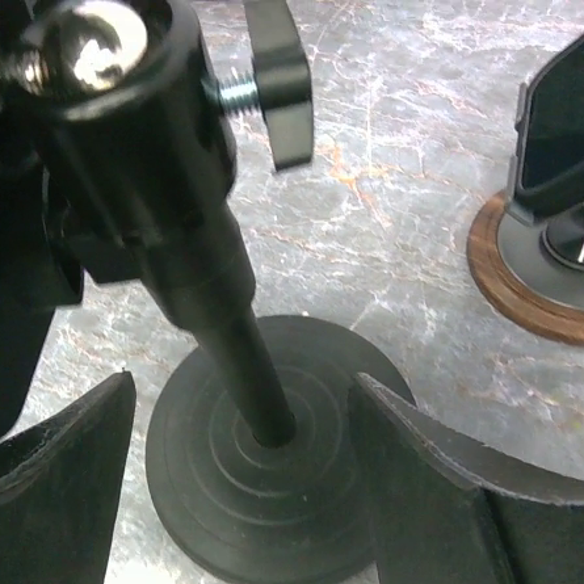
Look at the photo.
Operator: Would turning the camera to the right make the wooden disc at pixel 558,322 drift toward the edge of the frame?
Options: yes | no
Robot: no
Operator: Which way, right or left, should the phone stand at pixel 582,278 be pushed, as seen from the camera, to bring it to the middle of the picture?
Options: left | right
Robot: left
